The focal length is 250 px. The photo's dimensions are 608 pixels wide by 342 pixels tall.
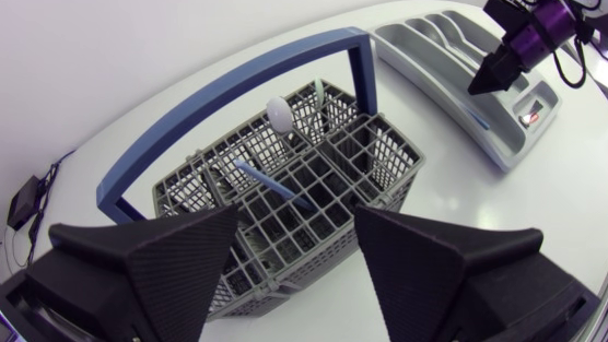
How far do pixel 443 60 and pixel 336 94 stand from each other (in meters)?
0.272

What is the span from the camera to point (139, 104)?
54.1 centimetres

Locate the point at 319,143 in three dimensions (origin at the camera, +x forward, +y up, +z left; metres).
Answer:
(0.206, 0.023, -0.013)

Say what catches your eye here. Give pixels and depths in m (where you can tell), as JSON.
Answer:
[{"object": "blue utensil", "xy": [273, 181], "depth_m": 0.188}, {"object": "basket", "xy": [383, 154]}, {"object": "white spoon", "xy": [279, 113], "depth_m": 0.217}, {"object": "pale stick", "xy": [318, 94], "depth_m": 0.230}]

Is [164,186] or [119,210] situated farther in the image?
[164,186]

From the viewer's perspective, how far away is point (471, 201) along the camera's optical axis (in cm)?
27.0

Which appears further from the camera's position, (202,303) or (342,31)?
(342,31)

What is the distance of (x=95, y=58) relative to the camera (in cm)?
38.4

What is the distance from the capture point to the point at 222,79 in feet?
0.403

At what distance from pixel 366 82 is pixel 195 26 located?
1.614 ft

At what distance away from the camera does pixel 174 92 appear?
20.39 inches

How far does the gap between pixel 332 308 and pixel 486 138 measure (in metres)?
0.288

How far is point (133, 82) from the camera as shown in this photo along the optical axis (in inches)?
19.28

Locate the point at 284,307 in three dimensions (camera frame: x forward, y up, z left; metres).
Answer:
(0.252, -0.157, 0.020)

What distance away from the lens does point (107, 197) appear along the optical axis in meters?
0.112

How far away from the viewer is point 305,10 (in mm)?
553

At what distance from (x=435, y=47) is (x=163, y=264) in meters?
0.480

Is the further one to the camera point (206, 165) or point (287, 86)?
point (287, 86)
